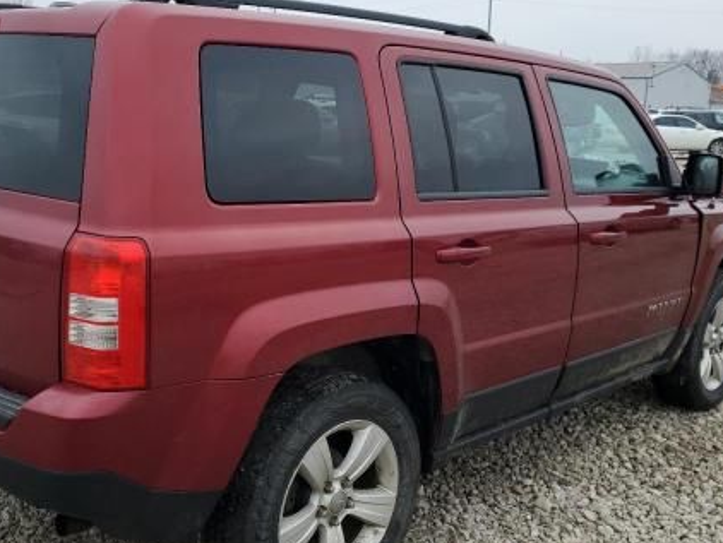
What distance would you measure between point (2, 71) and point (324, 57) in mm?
949

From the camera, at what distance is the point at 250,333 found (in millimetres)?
2184

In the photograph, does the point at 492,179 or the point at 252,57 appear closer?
the point at 252,57

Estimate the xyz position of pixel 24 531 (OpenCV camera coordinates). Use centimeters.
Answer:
(-124, 96, 297)

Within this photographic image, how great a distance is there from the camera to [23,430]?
2.05 metres

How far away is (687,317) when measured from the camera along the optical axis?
425 centimetres

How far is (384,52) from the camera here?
2.69 m

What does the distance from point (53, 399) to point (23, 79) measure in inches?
36.5

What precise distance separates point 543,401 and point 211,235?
5.96 feet

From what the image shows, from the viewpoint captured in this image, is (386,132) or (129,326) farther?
(386,132)

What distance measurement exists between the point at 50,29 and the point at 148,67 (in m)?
0.39

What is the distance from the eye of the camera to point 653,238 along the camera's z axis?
3795 mm

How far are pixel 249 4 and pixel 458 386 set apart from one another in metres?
1.44

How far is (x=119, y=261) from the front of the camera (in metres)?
1.97

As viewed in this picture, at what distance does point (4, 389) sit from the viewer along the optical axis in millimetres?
2196

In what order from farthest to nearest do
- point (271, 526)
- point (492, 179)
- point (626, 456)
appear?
point (626, 456) > point (492, 179) > point (271, 526)

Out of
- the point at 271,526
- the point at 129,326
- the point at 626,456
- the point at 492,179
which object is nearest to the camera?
the point at 129,326

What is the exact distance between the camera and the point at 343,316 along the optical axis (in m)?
2.39

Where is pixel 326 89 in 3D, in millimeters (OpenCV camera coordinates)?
(-108, -549, 2521)

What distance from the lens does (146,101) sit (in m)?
2.06

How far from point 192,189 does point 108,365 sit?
494 mm

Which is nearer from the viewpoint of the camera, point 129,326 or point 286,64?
point 129,326

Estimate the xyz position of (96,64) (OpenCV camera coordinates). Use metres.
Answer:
(-0.68, -0.53, 2.10)
